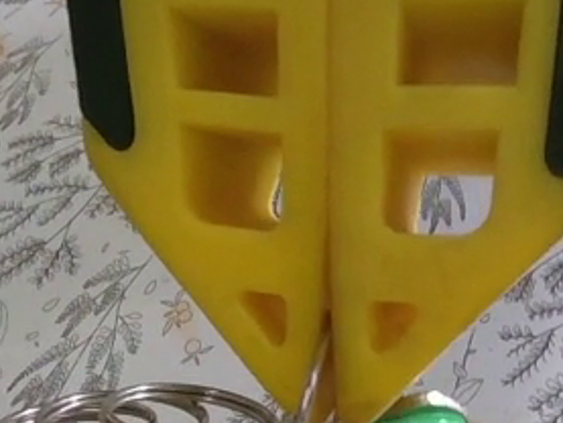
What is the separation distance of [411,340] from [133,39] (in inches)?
1.57

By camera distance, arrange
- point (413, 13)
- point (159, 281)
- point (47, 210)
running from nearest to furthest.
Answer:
point (413, 13) → point (159, 281) → point (47, 210)

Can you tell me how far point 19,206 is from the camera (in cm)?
32.4

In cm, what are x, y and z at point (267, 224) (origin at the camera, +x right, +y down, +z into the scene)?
(-0.2, 0.2, 9.4)

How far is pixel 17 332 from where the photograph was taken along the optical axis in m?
0.29

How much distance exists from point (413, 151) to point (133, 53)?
29mm

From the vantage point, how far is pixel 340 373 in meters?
0.08

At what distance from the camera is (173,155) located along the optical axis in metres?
0.08

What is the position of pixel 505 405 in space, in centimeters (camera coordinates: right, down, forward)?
(7.0, 6.1, 24.4)

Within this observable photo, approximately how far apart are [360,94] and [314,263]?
0.02 meters

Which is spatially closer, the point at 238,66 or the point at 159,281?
the point at 238,66

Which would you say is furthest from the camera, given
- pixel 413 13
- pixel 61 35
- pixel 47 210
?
pixel 61 35

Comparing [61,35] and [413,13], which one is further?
[61,35]

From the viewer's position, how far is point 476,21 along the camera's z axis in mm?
70

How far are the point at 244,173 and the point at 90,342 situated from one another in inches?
8.03

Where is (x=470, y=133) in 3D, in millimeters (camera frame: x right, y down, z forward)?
(17, -7, 70)

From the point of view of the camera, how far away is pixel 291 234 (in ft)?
0.26

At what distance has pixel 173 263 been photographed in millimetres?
83

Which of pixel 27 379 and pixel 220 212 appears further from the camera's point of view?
pixel 27 379

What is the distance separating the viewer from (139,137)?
8.0 cm

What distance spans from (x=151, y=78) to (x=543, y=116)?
0.121ft

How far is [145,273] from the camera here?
0.969 feet
